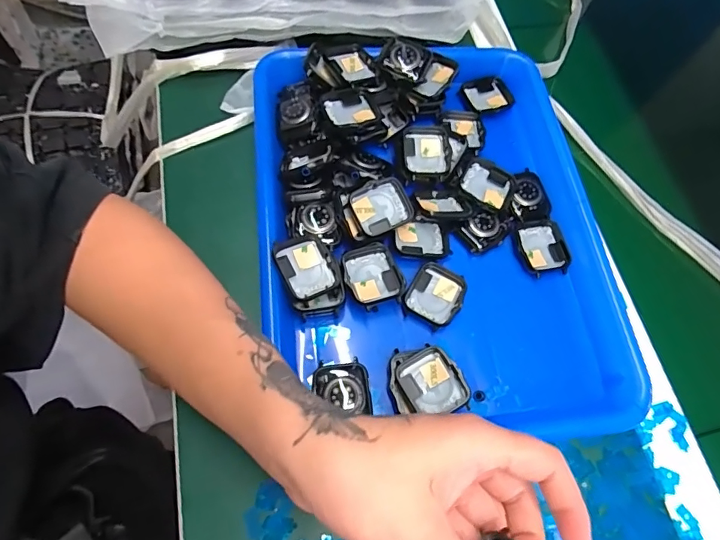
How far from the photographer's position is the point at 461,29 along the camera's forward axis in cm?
42.4

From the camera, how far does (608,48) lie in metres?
2.12

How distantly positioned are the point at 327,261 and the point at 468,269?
4.30 inches

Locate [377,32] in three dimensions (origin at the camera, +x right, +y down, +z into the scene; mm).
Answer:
(16, -216, 419)

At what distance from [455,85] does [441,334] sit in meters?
0.23

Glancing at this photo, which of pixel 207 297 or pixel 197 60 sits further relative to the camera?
pixel 197 60

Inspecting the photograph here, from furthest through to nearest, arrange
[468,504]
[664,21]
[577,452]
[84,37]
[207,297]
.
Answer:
[664,21] → [84,37] → [577,452] → [207,297] → [468,504]

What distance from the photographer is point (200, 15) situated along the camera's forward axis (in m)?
0.39

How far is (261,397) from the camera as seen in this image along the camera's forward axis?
21.6 centimetres

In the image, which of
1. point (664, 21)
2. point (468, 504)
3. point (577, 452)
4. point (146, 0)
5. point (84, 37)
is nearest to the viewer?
point (468, 504)

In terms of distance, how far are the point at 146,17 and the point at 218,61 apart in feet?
0.21

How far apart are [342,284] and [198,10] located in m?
0.27

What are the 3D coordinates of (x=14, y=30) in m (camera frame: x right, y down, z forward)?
(-0.901, -0.623, 1.228)

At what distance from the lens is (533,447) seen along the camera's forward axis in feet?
0.70

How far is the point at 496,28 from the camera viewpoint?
0.47 m

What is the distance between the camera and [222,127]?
1.250 feet

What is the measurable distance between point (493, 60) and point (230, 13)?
231mm

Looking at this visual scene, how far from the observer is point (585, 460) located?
0.989 feet

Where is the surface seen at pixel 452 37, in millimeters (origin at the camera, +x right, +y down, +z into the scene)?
(86, -217, 429)

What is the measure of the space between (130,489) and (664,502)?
408mm

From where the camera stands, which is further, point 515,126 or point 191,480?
point 515,126

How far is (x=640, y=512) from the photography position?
0.29m

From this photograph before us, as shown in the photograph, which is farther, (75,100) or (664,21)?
(664,21)
